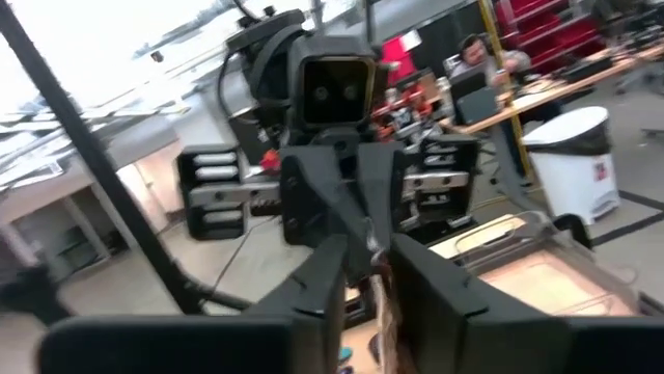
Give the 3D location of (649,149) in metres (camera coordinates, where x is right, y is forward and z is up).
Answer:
(2.300, 2.406, 0.290)

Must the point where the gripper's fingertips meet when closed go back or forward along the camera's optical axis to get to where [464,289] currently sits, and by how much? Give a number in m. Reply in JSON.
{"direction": "back", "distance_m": 0.042}

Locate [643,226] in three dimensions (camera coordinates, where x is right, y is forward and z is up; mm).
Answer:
(1648, 1758, -202)

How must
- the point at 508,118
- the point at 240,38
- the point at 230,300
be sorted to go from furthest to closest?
the point at 508,118 > the point at 230,300 > the point at 240,38

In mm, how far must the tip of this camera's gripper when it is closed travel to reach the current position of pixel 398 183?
86

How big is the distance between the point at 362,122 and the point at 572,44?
4908 millimetres

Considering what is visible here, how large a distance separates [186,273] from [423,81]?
2015 mm

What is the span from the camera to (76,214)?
4.851 m

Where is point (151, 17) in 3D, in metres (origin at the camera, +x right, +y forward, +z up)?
(-1.985, 3.615, 1.874)

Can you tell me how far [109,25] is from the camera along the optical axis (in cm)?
345.9

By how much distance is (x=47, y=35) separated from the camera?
3.201m

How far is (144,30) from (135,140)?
1667mm

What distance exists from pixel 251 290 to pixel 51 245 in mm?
3567

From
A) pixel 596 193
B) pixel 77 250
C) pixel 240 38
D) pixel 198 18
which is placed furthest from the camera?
pixel 77 250

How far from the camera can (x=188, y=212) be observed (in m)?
0.191

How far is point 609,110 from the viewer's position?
3.394m

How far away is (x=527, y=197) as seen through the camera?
8.009 feet

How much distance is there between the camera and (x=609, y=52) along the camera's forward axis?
2058mm

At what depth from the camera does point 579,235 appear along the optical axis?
2.190 ft

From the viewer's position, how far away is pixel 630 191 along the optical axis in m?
2.067

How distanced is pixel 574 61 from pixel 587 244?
2.096m

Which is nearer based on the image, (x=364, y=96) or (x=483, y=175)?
(x=364, y=96)

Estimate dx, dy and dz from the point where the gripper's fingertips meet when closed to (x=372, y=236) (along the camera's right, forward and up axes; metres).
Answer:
(0.006, 0.030, -0.001)

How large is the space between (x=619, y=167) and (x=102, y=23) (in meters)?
4.796

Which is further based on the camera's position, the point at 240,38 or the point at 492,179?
the point at 492,179

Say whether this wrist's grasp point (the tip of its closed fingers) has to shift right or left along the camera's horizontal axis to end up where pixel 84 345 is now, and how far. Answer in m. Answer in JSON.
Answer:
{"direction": "left", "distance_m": 0.037}
